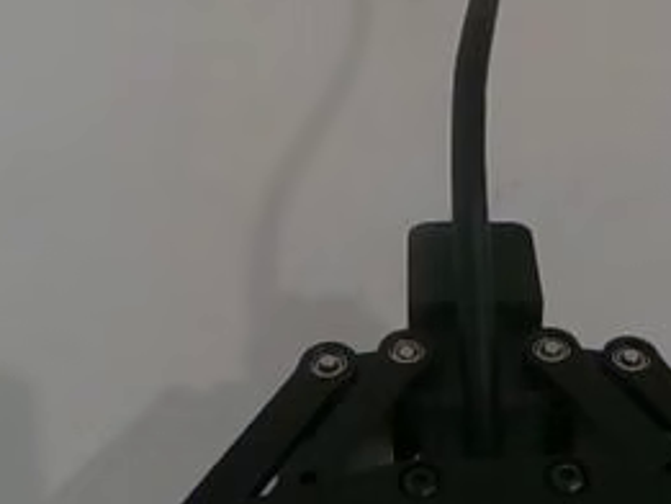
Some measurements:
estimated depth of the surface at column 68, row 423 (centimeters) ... 28
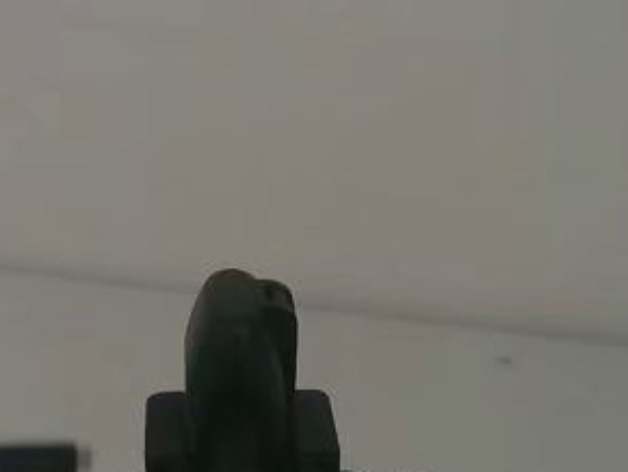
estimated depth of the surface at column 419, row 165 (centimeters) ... 60
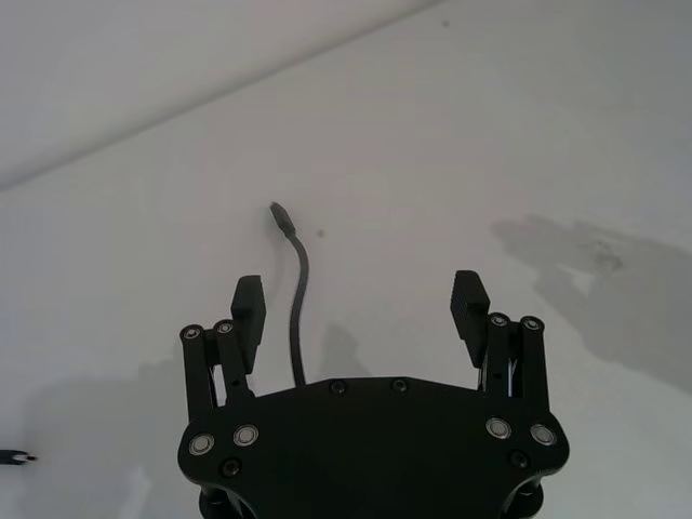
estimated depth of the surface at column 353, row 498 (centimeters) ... 9
